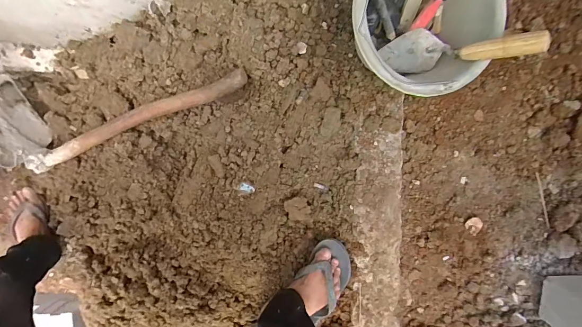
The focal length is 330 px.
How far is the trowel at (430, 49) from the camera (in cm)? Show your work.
Edge pixels: (381, 58), (548, 31)
Physical size ≈ 28.9 cm
Size in the image = √((548 - 381)² + (58 - 31)²) = 169 px
Depth = focal length · physical size / size in the image = 330 · 28.9 / 169 = 56.4 cm
